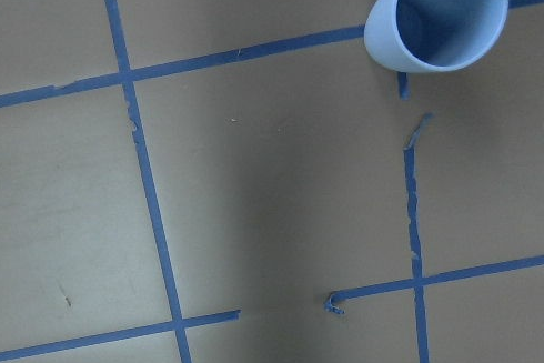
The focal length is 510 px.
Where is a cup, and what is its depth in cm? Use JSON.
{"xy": [417, 32], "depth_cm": 46.2}
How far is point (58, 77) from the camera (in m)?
0.476
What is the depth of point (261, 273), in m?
0.510
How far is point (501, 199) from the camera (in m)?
0.499
